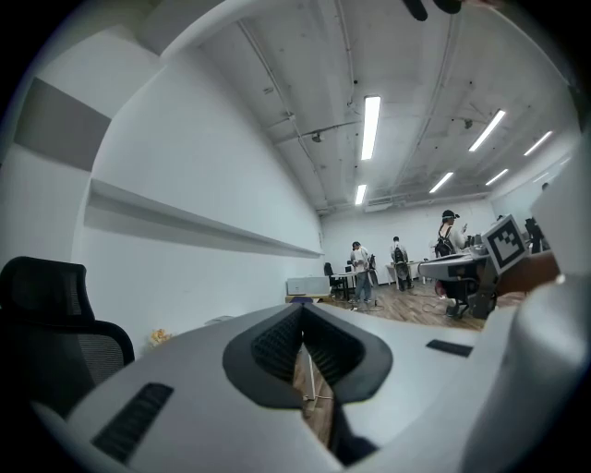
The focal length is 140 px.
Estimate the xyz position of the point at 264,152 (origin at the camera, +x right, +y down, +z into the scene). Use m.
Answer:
(-0.435, -1.096, 1.648)

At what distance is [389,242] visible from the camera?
465.9 centimetres

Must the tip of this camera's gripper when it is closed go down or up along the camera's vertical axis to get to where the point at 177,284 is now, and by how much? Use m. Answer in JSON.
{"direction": "down", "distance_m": 0.221}

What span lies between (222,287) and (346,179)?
12.424ft

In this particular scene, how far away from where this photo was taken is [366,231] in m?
4.988

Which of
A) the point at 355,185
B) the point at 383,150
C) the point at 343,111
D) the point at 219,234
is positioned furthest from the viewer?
the point at 355,185

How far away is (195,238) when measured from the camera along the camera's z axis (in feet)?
2.603

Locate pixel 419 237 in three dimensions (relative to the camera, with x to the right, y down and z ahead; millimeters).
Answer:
(4634, 64, 4309)

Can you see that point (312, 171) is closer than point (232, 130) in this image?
No

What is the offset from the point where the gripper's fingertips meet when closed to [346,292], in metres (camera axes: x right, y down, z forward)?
(1.334, 1.487, 3.440)

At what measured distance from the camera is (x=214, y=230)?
96.4cm

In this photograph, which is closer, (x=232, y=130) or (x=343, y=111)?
(x=232, y=130)

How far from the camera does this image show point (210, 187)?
0.790 meters

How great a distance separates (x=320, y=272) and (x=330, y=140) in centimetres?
375.0

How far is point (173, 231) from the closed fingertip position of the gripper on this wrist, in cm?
91.3

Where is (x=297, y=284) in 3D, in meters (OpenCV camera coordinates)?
(0.002, 0.686, 1.931)

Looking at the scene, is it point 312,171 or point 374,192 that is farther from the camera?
point 374,192

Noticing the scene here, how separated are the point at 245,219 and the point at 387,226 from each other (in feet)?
17.445

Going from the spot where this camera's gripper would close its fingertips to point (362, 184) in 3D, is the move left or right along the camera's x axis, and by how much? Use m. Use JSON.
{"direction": "right", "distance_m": 1.554}

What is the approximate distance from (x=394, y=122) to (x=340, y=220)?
12.572 feet

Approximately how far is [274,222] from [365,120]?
5.820 ft

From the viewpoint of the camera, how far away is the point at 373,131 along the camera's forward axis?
1.551 metres

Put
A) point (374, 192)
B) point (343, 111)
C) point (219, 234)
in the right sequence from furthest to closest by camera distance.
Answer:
point (374, 192)
point (343, 111)
point (219, 234)

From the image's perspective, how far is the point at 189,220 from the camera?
2.417 feet

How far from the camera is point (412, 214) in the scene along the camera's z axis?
14.838 ft

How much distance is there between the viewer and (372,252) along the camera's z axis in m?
4.790

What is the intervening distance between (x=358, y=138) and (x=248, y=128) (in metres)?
2.086
